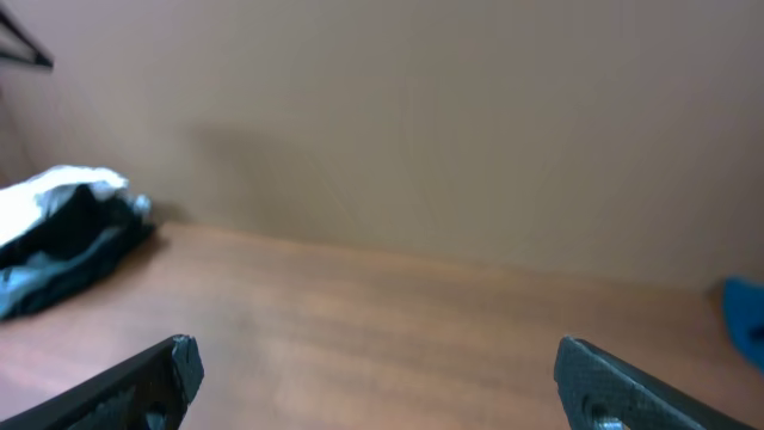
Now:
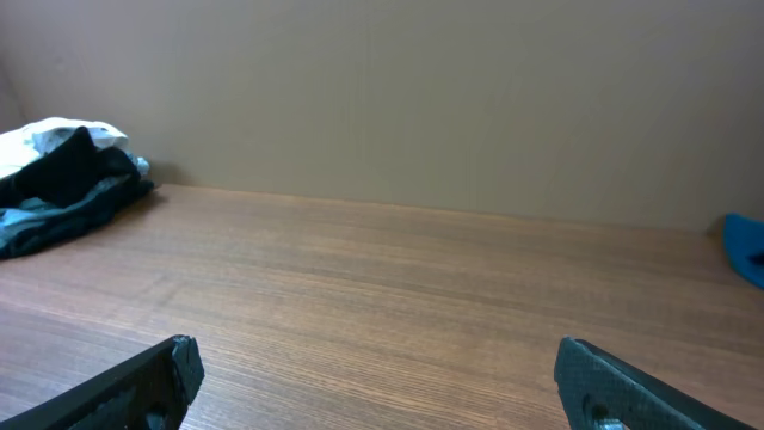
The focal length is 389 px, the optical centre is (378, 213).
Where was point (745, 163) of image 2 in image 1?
[746, 230]
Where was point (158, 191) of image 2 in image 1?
[160, 232]
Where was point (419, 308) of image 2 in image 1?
[418, 389]
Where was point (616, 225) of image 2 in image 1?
[616, 281]
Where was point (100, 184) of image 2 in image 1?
[103, 234]
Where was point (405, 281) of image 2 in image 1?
[404, 353]
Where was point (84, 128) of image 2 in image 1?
[85, 185]
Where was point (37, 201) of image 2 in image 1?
[41, 255]
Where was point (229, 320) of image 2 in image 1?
[232, 402]
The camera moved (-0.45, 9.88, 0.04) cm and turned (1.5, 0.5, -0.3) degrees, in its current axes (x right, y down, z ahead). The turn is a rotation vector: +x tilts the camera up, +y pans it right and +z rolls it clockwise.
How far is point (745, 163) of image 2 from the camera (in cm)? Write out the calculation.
Same point in image 1: (746, 230)
Lens distortion: small
Corrected for the turn = (746, 230) rotated by (-1.5, -0.5, 0.3) degrees = (740, 242)
Parallax in y = 242 - 163 = 79 px
Pixels from centre = 242 - 213 = 29 px
Depth = (focal length * move down - pixels from centre * move ahead) / parallax = (389 * 9.88 - 29 * 0.04) / 79 = (3843.32 - 1.16) / 79 = 3842.16 / 79 = 48.6 cm
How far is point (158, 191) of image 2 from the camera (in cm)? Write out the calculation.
Same point in image 1: (160, 232)
Lens distortion: small
Corrected for the turn = (160, 232) rotated by (-1.5, -0.5, 0.3) degrees = (155, 241)
Parallax in y = 241 - 191 = 50 px
Pixels from centre = 241 - 213 = 28 px
Depth = (focal length * move down - pixels from centre * move ahead) / parallax = (389 * 9.88 - 28 * 0.04) / 50 = (3843.32 - 1.12) / 50 = 3842.2 / 50 = 76.8 cm
